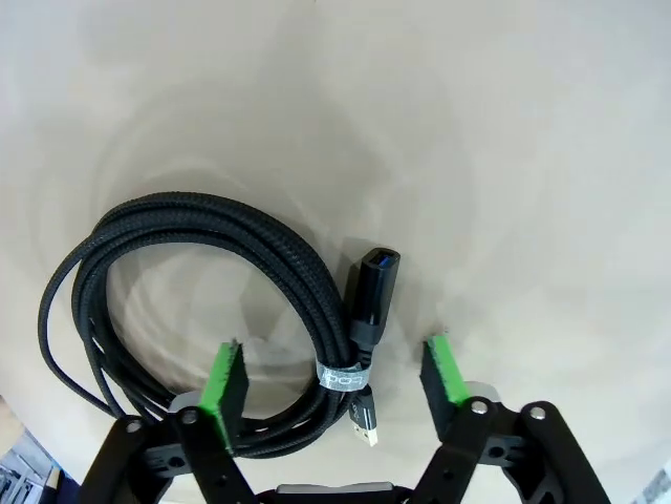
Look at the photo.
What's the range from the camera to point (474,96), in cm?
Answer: 10.2 cm
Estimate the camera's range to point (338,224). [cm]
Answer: 12.7 cm
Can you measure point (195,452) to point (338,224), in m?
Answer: 0.083 m
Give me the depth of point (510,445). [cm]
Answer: 9.3 cm
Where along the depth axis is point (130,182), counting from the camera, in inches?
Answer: 5.0 in
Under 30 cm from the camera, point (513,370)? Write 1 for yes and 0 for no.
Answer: 1
